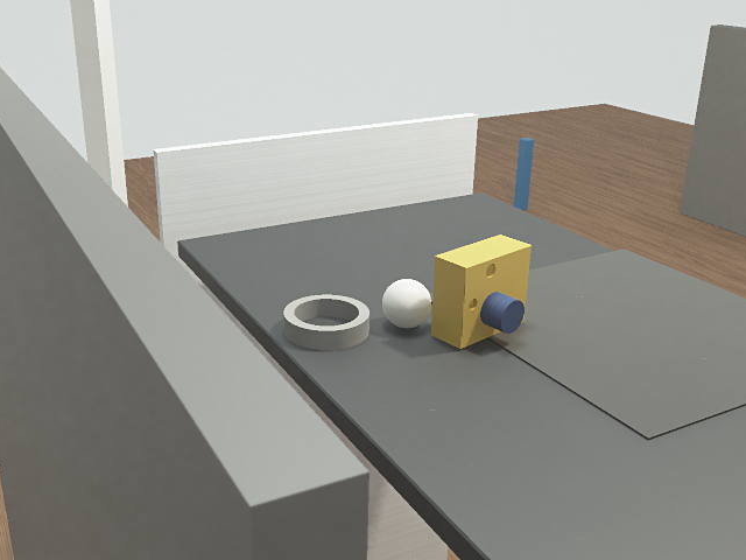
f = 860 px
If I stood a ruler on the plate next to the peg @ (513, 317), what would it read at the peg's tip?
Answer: 3.0 cm.
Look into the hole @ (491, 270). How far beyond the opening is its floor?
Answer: 0.4 cm.
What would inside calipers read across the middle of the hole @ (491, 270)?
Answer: 1.6 cm.
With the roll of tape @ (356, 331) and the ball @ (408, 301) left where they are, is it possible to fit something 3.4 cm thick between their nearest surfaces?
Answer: No.
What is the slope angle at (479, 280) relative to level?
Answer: 89 degrees.
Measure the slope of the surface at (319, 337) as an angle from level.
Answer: 90 degrees.
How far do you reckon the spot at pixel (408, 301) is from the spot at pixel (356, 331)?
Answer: 7.0 cm.
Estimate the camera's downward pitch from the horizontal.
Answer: 23 degrees.
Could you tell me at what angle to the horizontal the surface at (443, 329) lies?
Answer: 90 degrees.
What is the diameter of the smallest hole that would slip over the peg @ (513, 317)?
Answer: 3.9 cm.
